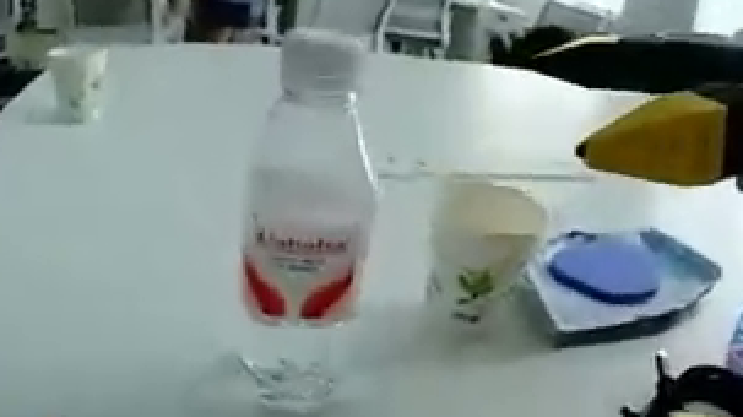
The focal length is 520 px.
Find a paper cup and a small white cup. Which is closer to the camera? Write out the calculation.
Paper cup: pixel (481, 253), depth ≈ 28.4 cm
Small white cup: pixel (77, 77), depth ≈ 52.9 cm
Depths: 28.4 < 52.9
Closer: paper cup
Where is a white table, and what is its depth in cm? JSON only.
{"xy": [123, 342], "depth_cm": 27.1}
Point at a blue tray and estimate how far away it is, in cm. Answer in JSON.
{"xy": [621, 278], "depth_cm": 36.6}
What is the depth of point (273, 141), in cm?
19.0
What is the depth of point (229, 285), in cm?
33.2
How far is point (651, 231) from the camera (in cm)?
43.9
